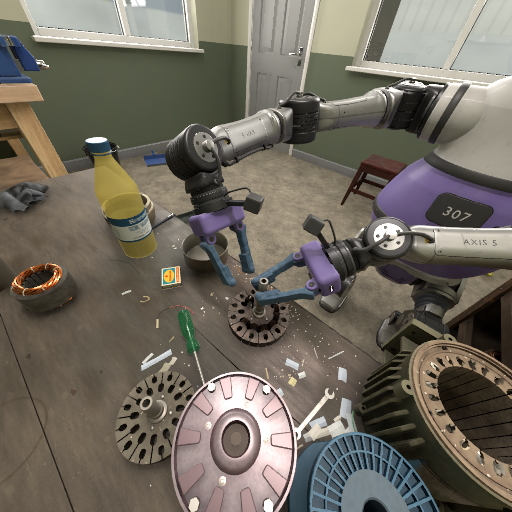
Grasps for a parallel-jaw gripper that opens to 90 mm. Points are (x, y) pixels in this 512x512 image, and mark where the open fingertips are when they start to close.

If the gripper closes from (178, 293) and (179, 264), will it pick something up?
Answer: No

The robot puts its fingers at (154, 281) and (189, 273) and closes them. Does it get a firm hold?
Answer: No

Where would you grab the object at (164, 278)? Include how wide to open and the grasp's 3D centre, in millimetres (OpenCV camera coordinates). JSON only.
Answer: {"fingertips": [[173, 294], [174, 264]], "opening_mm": 88, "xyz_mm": [-188, 52, 480]}

